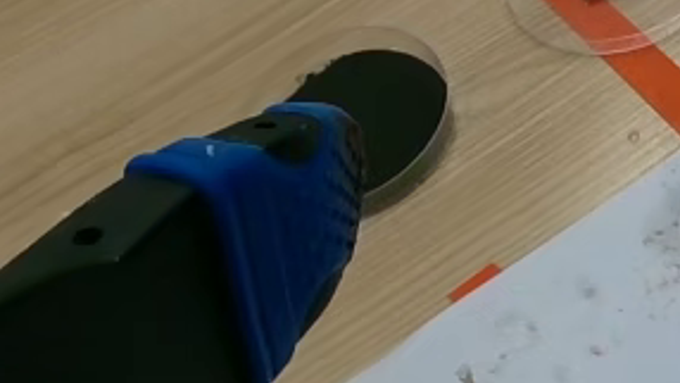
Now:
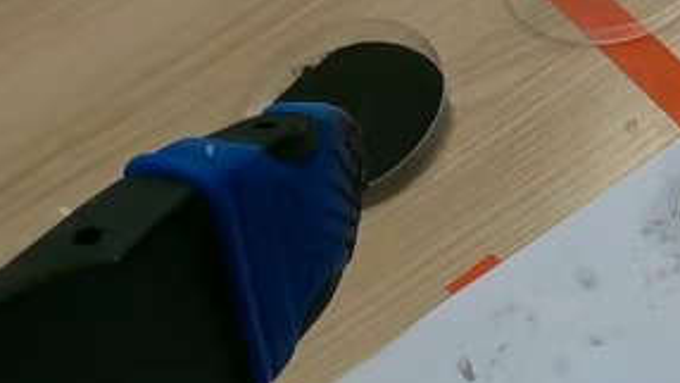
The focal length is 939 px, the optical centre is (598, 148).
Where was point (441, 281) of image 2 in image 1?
[442, 290]
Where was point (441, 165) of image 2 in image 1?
[443, 173]
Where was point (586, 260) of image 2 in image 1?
[587, 269]
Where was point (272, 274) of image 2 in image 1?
on the gripper
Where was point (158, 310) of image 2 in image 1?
on the gripper
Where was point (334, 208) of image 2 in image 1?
on the gripper
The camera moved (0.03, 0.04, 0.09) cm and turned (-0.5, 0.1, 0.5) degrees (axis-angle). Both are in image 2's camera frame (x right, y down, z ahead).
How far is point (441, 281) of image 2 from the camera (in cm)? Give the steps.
In image 1: (442, 290)
Lens distortion: small
Without the rotation = (442, 290) rotated by (0.5, -0.1, -0.5) degrees = (442, 283)
Shift in y = 283 - 281 = 2 px, too small to triangulate
Depth by eye ≈ 32.1 cm
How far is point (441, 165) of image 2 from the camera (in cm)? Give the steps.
In image 1: (443, 173)
Lens distortion: small
Without the rotation = (443, 173) rotated by (0.5, -0.1, -0.5) degrees = (442, 166)
Shift in x = 442 - 441 = 1 px, too small to triangulate
Depth by eye ≈ 34.9 cm
